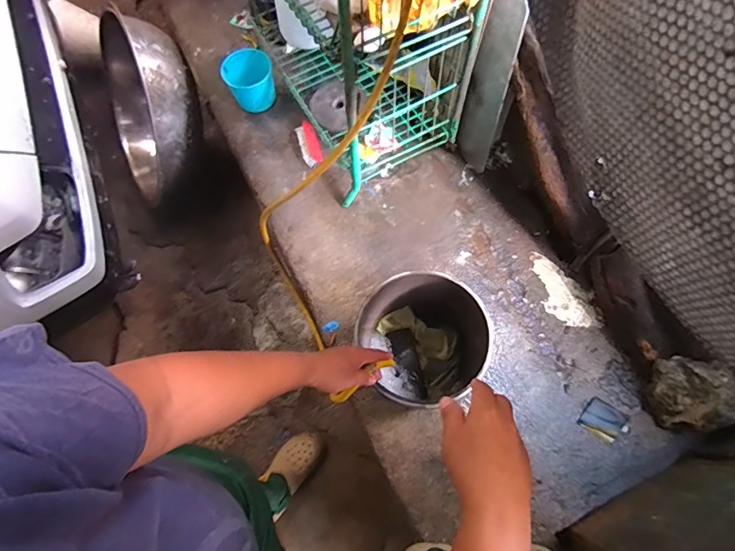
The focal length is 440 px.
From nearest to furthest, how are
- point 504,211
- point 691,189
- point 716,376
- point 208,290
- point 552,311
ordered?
point 691,189 → point 716,376 → point 552,311 → point 504,211 → point 208,290

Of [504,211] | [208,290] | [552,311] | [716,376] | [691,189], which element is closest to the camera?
[691,189]

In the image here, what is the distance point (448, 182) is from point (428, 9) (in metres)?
0.438

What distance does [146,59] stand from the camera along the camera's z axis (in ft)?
4.229

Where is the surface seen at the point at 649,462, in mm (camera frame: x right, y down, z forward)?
(548, 364, 857)

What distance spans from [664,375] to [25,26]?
1.775 meters

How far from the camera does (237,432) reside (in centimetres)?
142.8

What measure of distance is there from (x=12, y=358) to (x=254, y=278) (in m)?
1.332

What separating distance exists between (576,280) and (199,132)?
1.343 metres

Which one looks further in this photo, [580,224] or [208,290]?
[208,290]

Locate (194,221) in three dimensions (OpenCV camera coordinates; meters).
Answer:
(-0.656, -0.206, 1.672)

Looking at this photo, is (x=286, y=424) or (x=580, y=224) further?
(x=286, y=424)

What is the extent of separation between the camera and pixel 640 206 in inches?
19.28

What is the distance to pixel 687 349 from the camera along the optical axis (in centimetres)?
81.7

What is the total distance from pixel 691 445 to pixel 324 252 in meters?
0.854

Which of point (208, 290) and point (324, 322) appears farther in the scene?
point (208, 290)

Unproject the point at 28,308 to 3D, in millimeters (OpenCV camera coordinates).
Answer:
(-802, 78, 1043)

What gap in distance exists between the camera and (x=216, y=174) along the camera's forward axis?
164.0 cm

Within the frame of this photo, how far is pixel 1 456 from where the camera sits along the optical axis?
0.686ft

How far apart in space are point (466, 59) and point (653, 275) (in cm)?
57.3

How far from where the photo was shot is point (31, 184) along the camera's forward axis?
2.877 feet

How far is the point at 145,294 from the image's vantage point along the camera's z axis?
165.6 centimetres

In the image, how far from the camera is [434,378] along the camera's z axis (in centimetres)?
88.2
